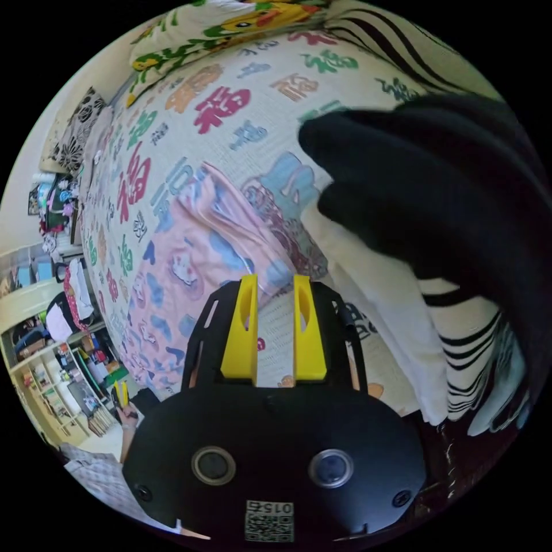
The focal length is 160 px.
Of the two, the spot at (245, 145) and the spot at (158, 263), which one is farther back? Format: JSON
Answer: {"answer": "spot at (158, 263)"}
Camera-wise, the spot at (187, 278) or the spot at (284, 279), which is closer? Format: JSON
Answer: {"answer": "spot at (284, 279)"}
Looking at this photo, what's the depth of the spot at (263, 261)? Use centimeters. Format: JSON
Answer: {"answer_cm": 20}
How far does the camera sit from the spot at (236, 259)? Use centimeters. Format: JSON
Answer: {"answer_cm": 21}
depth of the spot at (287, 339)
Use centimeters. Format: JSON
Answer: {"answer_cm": 22}
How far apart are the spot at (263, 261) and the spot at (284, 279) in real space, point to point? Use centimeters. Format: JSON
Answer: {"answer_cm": 3}
